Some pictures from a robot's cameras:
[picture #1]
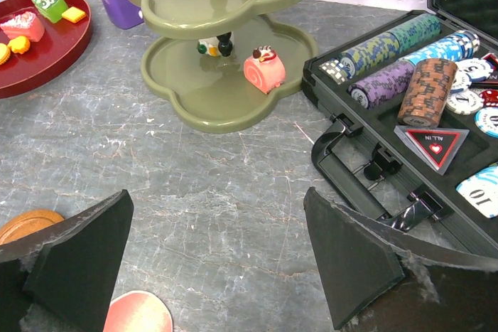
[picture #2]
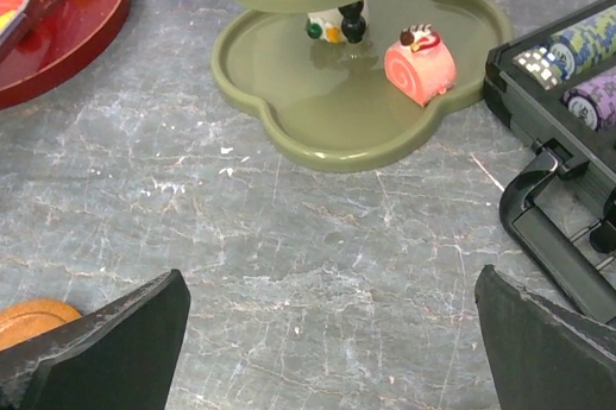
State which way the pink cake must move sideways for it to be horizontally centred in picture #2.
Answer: Left.
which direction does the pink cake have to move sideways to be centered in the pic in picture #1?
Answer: Right.
